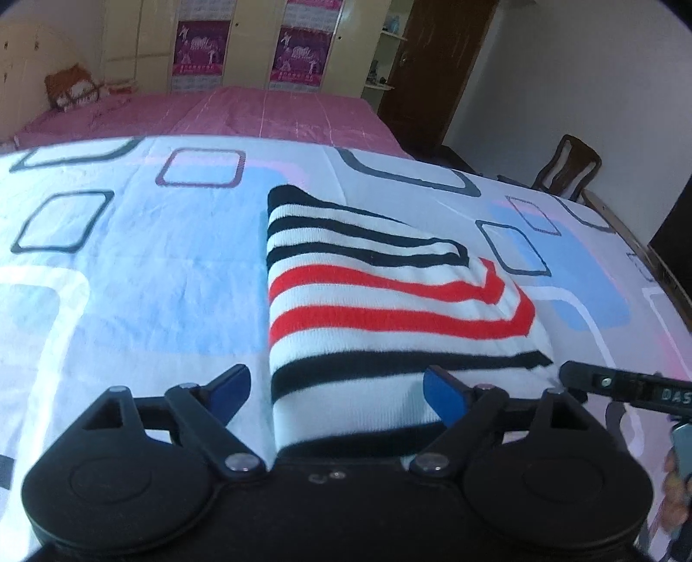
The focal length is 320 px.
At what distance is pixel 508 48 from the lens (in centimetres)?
206.3

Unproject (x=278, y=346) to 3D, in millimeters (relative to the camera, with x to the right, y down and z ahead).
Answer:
(-33, 30, 176)

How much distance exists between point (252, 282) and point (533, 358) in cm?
22.7

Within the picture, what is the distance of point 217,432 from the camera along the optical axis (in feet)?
0.228

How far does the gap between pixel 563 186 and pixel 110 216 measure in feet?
8.215

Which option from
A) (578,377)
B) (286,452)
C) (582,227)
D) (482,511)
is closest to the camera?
(482,511)

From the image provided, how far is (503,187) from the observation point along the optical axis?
58.2 cm

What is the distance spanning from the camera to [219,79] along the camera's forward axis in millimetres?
1859

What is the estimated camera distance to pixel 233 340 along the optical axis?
0.682ft

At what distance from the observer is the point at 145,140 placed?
0.385m

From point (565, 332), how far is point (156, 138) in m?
0.625

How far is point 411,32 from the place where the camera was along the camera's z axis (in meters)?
2.167

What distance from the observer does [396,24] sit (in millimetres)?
2016

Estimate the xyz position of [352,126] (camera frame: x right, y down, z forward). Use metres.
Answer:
(0.064, -0.758, 1.319)

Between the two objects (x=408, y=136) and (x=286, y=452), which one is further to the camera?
(x=408, y=136)

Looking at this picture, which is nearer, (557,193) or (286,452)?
(286,452)

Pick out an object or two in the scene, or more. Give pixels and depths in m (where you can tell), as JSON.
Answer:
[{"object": "patterned bedsheet", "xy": [130, 281], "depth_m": 0.216}, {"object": "pink bed", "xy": [216, 113], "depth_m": 1.129}, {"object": "dark door", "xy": [437, 65], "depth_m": 2.464}, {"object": "cushion", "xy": [74, 87]}, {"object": "wooden chair", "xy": [567, 169], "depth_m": 1.753}]

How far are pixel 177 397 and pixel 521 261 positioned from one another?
0.430m
